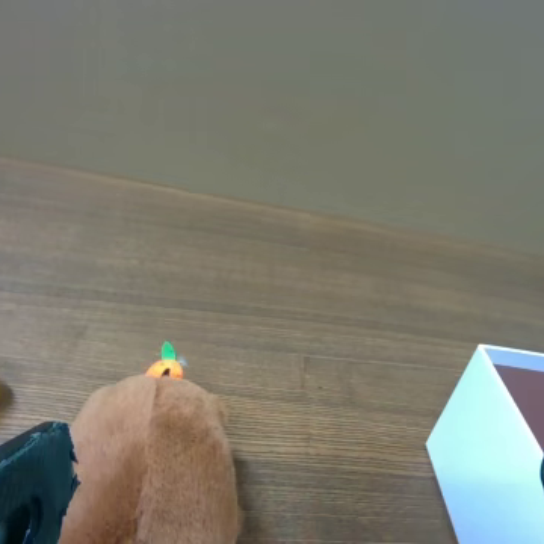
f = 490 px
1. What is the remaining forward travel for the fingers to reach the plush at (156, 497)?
about 55 mm
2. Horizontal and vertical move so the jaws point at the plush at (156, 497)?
left by 57 mm / down by 82 mm
